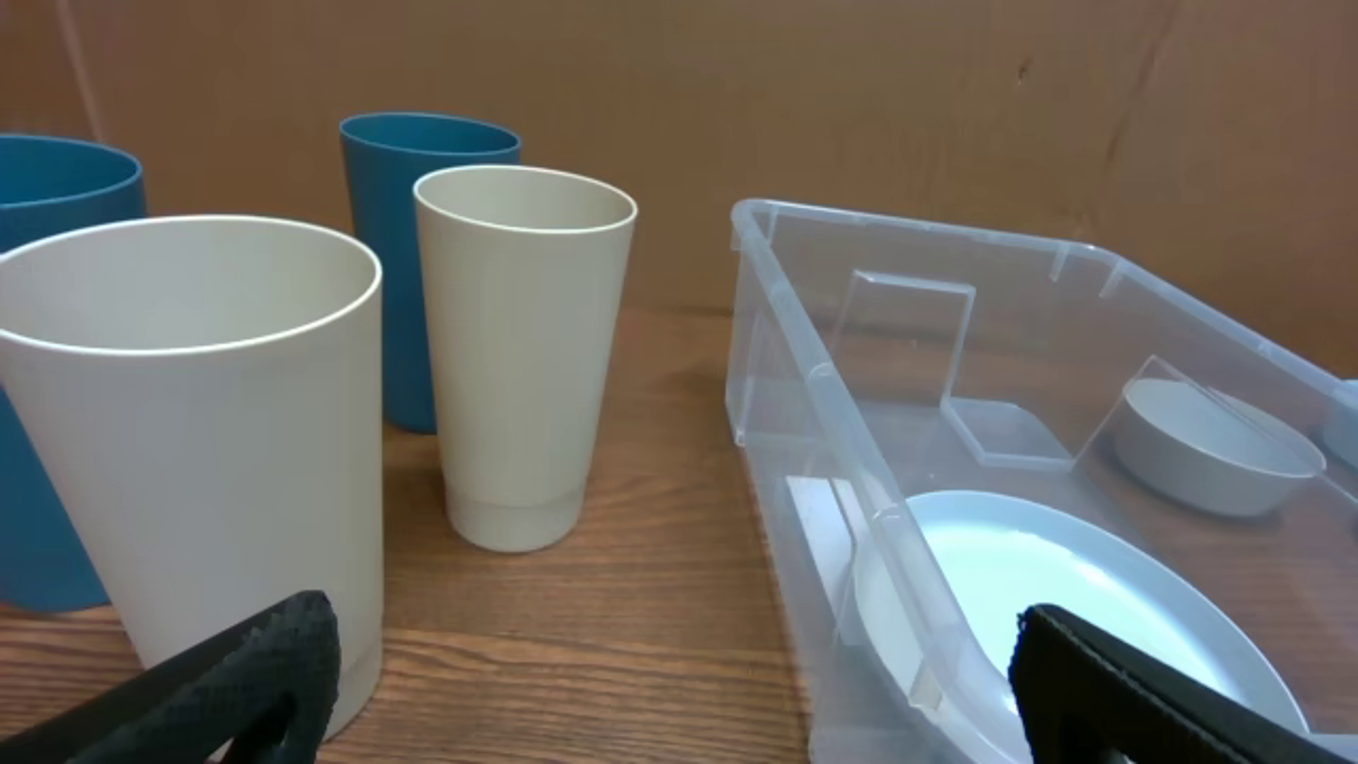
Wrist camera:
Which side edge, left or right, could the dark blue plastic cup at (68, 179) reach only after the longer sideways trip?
Right
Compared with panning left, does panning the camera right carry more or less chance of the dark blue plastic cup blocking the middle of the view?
Less
